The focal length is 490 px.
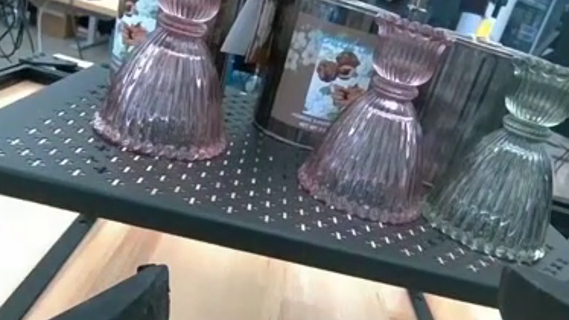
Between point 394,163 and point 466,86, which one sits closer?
point 394,163

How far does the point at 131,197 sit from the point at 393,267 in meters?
0.111

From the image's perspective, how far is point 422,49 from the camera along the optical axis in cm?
23.4

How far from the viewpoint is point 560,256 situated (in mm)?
259

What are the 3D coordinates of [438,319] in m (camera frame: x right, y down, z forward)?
(0.137, 0.141, 0.421)

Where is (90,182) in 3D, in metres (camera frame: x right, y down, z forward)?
(-0.078, 0.009, 0.200)

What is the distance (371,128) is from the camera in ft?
0.801

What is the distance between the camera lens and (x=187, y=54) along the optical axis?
0.249 m

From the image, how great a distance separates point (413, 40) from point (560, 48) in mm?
568

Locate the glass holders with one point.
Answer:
(384, 125)

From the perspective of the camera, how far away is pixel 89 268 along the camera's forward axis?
0.363 metres

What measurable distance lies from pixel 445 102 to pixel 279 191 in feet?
0.411

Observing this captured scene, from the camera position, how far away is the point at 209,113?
10.29 inches

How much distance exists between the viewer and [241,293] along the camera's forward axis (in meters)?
0.382

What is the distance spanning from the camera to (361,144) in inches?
9.59

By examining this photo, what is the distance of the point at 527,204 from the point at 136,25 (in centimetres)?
23.7

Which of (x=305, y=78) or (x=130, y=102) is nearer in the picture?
(x=130, y=102)

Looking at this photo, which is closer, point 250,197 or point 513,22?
point 250,197
